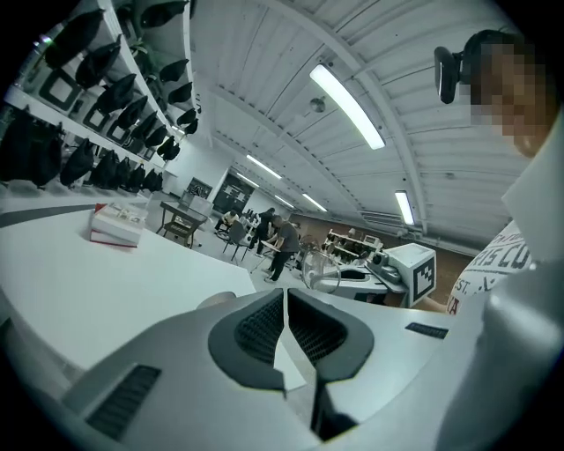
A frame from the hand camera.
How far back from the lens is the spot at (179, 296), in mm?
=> about 279 mm
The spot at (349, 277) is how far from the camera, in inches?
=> about 8.0 in
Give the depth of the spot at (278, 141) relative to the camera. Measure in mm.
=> about 2777 mm
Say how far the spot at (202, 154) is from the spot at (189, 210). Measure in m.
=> about 3.264 m
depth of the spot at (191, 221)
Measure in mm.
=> about 1521 mm
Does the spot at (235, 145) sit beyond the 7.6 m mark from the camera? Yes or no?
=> no
